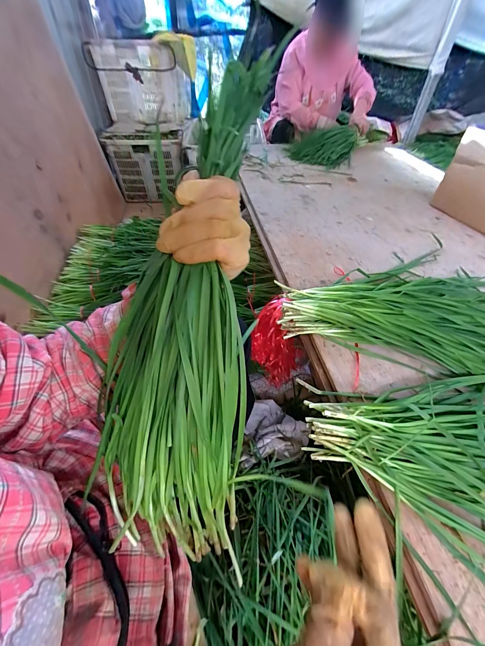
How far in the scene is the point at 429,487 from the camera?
1.116 ft

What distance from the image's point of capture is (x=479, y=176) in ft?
2.592

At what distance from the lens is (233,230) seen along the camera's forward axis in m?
0.230

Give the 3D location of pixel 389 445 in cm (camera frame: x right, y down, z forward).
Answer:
(19.7, 16.4, 35.7)

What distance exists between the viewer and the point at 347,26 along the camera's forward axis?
54.27 inches

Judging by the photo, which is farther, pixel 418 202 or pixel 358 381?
pixel 418 202

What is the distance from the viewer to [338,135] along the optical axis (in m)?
1.251

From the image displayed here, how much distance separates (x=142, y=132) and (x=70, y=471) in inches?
69.08

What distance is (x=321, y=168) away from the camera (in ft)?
3.766

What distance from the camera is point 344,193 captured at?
101.6cm

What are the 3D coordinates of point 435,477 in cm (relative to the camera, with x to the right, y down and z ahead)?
(25.0, 20.1, 34.5)

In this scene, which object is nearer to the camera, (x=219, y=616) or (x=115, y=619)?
(x=115, y=619)

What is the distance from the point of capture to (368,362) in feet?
1.551

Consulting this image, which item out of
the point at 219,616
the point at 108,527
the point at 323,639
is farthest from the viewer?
the point at 219,616

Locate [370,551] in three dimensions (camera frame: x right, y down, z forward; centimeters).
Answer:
(8.8, 15.8, 18.4)

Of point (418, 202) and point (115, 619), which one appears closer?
point (115, 619)

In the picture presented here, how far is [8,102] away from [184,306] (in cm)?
112.7

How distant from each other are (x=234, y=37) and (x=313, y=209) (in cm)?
165.3

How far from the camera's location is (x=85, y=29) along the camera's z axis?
1342 millimetres

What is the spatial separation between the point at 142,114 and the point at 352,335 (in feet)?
5.913

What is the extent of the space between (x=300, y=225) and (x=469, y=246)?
473 millimetres

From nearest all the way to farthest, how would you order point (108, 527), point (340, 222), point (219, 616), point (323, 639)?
1. point (323, 639)
2. point (108, 527)
3. point (219, 616)
4. point (340, 222)

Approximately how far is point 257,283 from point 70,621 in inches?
34.85
